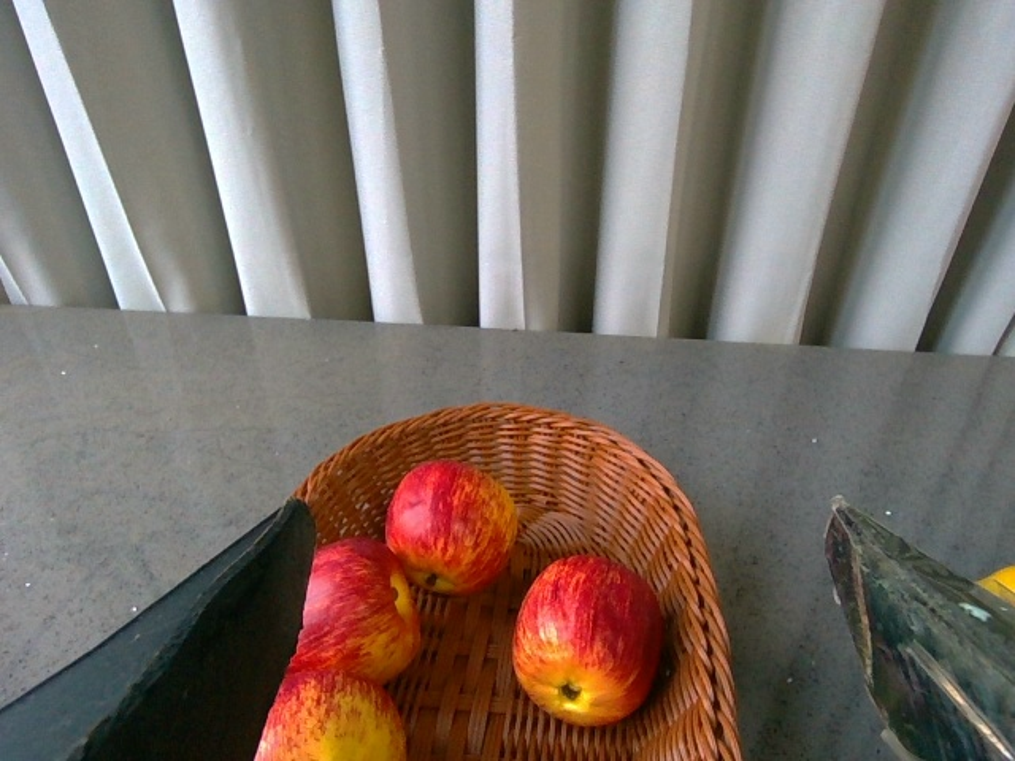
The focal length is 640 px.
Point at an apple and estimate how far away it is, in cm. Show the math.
Position in the image: (587, 646)
Opposite edges: (571, 721), (604, 558)
Size in pixels = √((604 - 571)² + (721 - 558)²) = 166 px
Real size ≈ 7.4 cm
Distance from the camera = focal length · real size / size in pixels = 640 · 7.4 / 166 = 28.5 cm
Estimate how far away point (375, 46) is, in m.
0.545
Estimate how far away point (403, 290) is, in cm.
68.7
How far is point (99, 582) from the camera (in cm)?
40.3
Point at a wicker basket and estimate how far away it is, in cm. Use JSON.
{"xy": [590, 492], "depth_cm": 41.7}
